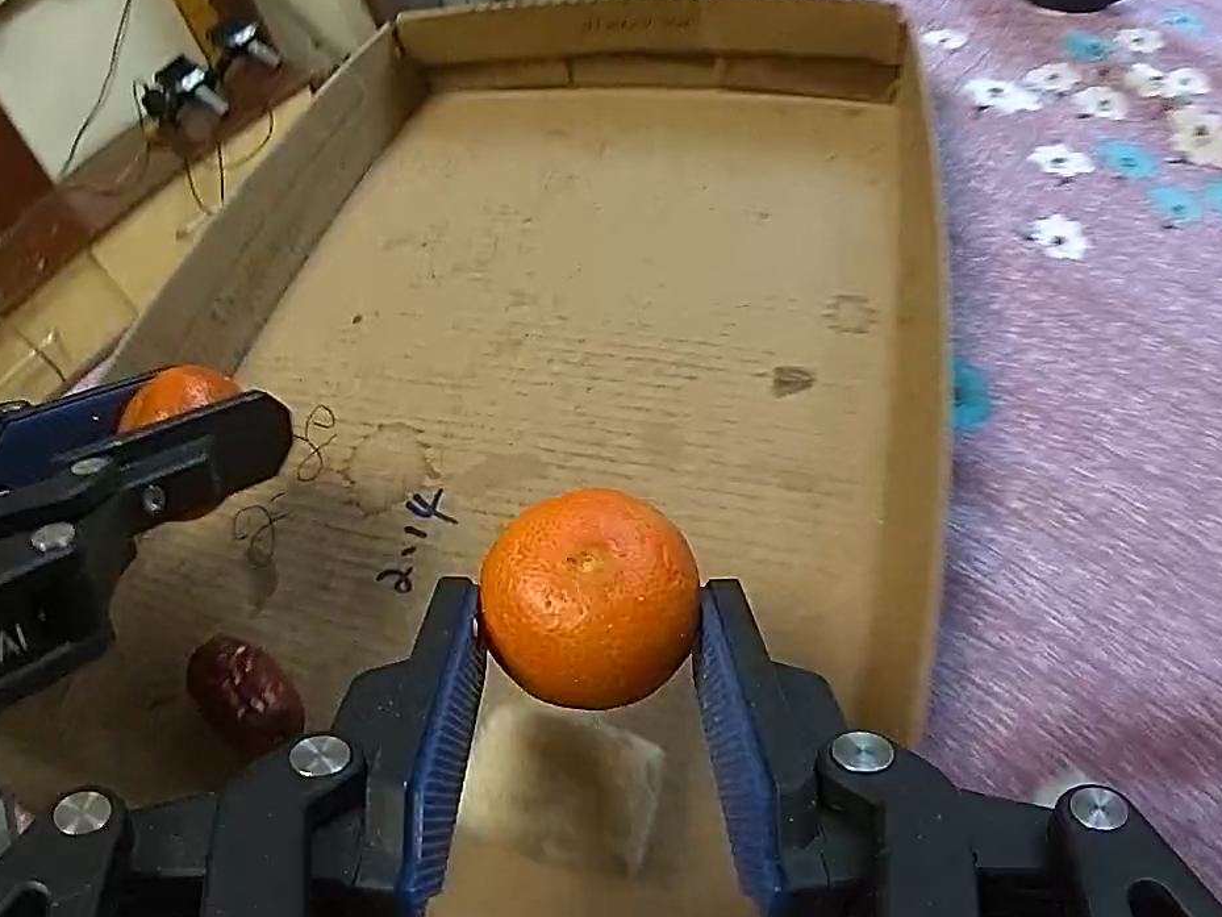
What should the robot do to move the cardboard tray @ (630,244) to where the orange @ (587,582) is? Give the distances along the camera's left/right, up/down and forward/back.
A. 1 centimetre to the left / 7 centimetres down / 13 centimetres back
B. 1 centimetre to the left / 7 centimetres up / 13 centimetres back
A

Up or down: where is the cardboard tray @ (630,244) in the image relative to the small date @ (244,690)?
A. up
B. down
A

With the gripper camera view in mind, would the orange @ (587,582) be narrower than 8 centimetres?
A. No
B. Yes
B

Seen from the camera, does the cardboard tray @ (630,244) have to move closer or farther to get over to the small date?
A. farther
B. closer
B

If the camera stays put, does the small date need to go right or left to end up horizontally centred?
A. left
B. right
B

